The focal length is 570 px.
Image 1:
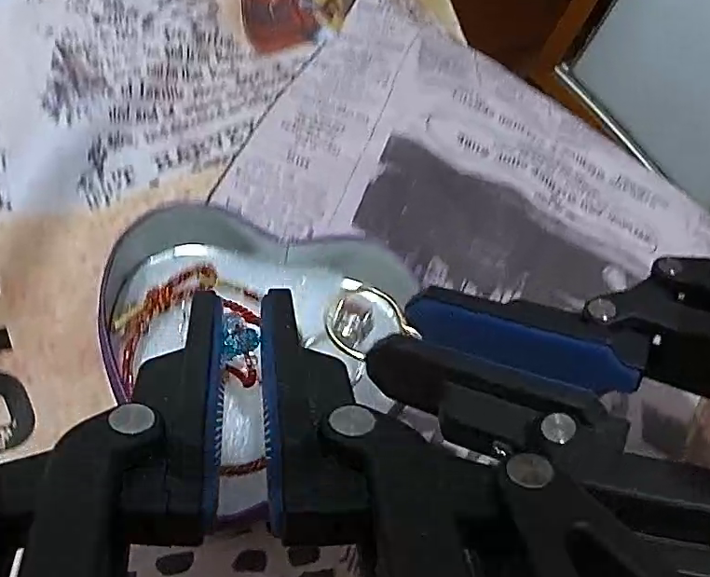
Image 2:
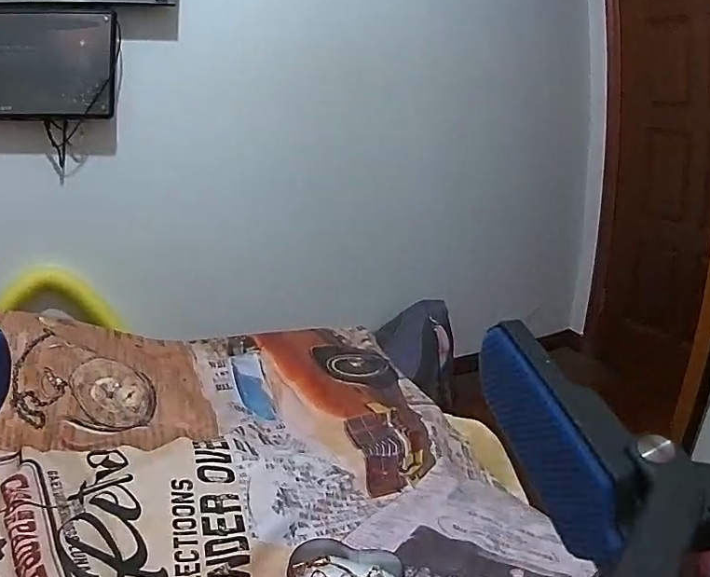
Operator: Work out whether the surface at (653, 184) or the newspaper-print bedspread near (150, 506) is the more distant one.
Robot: surface at (653, 184)
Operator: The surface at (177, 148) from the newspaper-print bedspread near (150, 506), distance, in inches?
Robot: 48.0
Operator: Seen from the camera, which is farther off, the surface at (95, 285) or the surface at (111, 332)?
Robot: surface at (95, 285)
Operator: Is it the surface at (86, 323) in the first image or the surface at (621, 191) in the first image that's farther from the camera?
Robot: surface at (621, 191) in the first image
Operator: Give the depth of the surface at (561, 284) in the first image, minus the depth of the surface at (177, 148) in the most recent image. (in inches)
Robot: -51.4
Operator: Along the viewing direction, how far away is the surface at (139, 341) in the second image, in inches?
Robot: 42.8
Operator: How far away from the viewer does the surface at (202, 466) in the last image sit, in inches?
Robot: 24.2
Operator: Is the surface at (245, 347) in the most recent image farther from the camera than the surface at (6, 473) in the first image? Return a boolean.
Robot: true
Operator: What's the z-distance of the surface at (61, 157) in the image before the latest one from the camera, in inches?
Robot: 7.5
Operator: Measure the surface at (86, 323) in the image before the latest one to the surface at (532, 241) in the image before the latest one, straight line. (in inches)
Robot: 7.2
